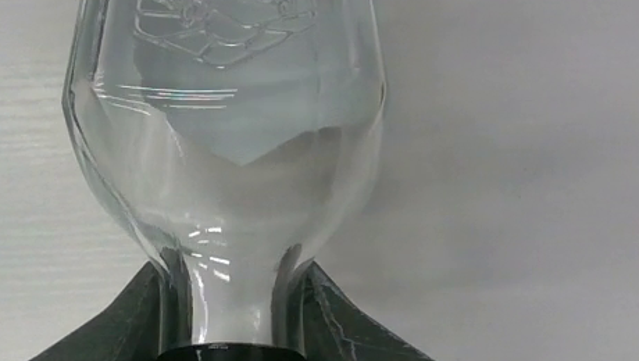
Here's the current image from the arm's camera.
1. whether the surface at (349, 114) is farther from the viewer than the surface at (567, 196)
nope
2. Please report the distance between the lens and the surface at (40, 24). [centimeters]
22.9
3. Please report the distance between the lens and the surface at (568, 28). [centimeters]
25.2
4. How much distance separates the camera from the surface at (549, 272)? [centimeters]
23.2
